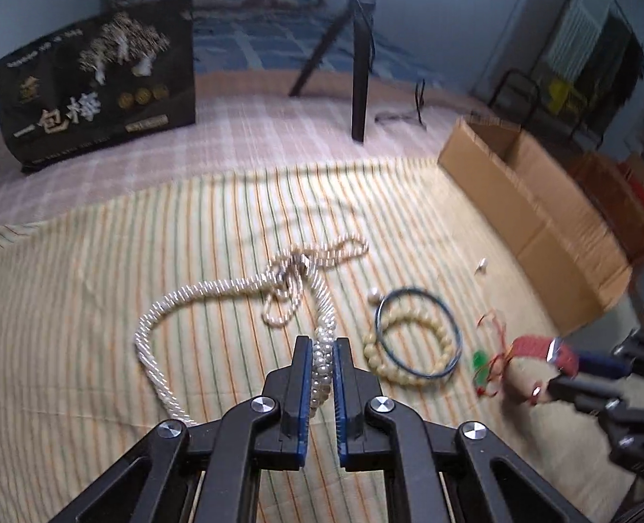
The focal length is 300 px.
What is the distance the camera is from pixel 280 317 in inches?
7.32

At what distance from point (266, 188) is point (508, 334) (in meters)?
0.241

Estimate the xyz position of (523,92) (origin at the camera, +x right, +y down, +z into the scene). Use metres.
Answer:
(1.339, -1.139, 1.425)

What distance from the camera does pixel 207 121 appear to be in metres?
0.298

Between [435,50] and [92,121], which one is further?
[435,50]

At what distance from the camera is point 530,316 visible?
0.228 metres

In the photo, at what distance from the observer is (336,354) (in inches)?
4.30

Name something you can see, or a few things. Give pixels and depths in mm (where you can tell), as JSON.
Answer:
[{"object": "thick white pearl necklace", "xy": [146, 323]}, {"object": "strap", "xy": [538, 352], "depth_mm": 142}]

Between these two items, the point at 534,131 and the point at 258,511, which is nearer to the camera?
the point at 258,511

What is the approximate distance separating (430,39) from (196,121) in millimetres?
1822

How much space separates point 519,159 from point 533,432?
1.220 feet

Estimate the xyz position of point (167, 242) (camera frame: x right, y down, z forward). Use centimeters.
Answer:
(-11.2, -1.5, 19.8)

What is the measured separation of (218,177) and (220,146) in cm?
5.6

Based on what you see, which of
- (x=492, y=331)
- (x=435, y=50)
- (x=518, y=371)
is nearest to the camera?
(x=518, y=371)

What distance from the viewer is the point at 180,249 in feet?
0.646

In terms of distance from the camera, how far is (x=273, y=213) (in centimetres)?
23.3

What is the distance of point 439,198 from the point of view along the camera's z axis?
29.0 centimetres

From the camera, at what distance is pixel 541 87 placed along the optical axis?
144.2 centimetres
